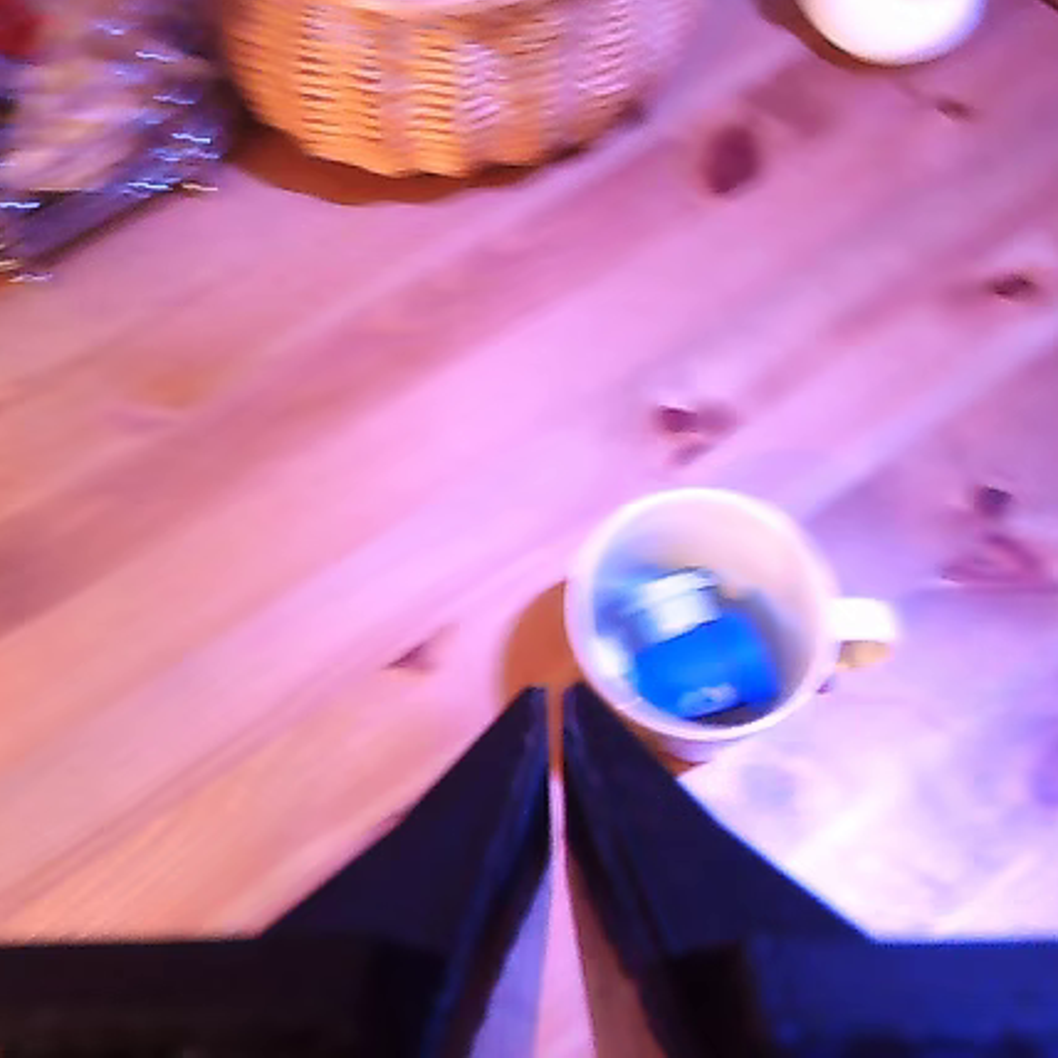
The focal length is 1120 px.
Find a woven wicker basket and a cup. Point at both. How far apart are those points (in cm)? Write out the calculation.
Woven wicker basket: pixel (458, 67), depth: about 42.9 cm
Cup: pixel (723, 532), depth: about 37.7 cm
Difference in the image plane: about 19.6 cm
Depth difference = 42.9 - 37.7 = 5.2 cm
Total distance = sqrt(difference in the image plane^2 + depth difference^2) = sqrt(19.6^2 + 5.2^2) = 20.3 cm
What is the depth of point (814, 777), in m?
0.41
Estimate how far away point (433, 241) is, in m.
0.50
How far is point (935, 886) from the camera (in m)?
0.39
